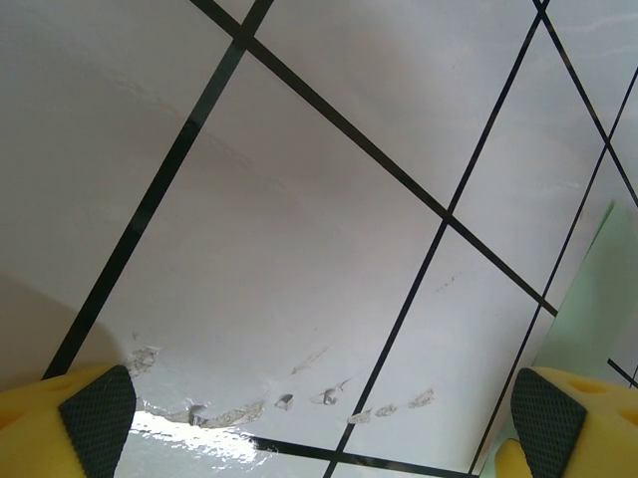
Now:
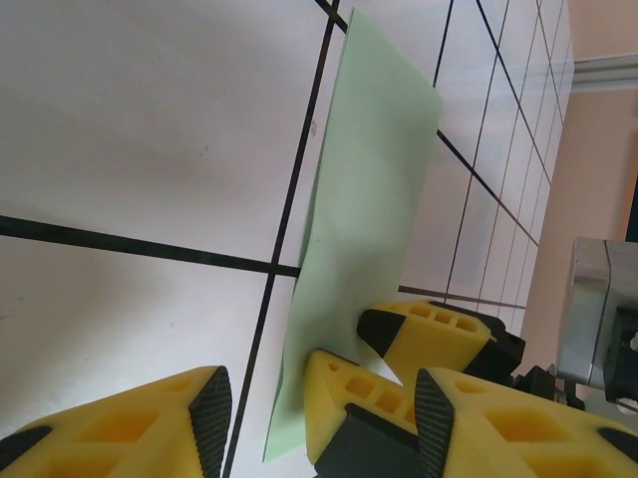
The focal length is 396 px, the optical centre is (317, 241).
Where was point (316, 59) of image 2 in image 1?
[593, 170]
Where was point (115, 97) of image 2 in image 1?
[514, 181]
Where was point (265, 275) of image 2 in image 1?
[537, 304]
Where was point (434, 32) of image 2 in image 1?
out of view
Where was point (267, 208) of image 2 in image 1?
[549, 259]
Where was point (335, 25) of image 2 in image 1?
[607, 149]
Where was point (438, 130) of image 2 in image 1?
out of view
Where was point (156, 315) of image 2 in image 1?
[492, 305]
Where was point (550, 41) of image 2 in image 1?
out of view
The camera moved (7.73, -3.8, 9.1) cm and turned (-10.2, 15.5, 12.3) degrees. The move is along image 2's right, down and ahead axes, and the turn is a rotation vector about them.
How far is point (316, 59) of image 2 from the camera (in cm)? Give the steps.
In image 1: (593, 170)
Lens distortion: small
Corrected for the turn = (593, 170) rotated by (10.2, -15.5, -12.3) degrees = (441, 66)
Parallax in x = 441 - 316 = 125 px
Pixels from centre = 441 - 317 = 124 px
Depth = (focal length * move right - pixels from centre * move ahead) / parallax = (396 * 7.73 - 124 * 9.1) / 125 = (3061.08 - 1128.4) / 125 = 1932.68 / 125 = 15.5 cm
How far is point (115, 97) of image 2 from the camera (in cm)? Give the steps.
In image 1: (514, 181)
Lens distortion: small
Corrected for the turn = (514, 181) rotated by (10.2, -15.5, -12.3) degrees = (377, 86)
Parallax in x = 377 - 115 = 262 px
Pixels from centre = 377 - 317 = 60 px
Depth = (focal length * move right - pixels from centre * move ahead) / parallax = (396 * 7.73 - 60 * 9.1) / 262 = (3061.08 - 546) / 262 = 2515.08 / 262 = 9.6 cm
